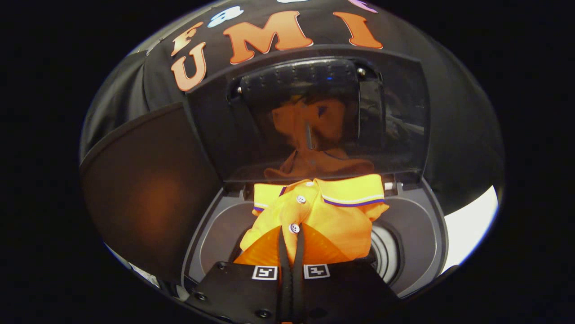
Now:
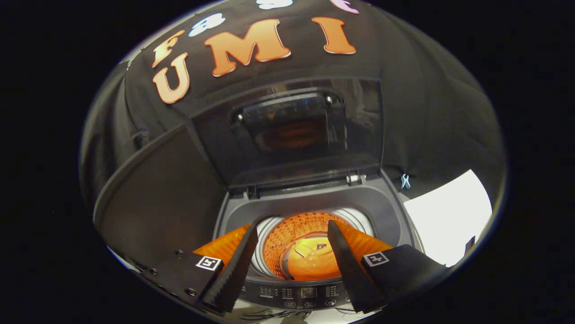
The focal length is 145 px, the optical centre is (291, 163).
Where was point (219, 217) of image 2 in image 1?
[205, 217]
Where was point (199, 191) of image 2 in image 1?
[185, 182]
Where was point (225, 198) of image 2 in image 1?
[218, 194]
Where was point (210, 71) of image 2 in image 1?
[227, 59]
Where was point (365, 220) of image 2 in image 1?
[392, 242]
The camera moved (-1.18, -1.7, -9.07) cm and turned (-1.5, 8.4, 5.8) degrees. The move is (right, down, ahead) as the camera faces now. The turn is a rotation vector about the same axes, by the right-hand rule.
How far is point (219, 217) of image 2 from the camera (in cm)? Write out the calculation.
In image 1: (205, 217)
Lens distortion: too large to triangulate
Depth by eye ≈ 28.7 cm
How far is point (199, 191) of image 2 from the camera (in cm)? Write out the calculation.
In image 1: (185, 182)
Lens distortion: too large to triangulate
Depth by eye ≈ 27.6 cm
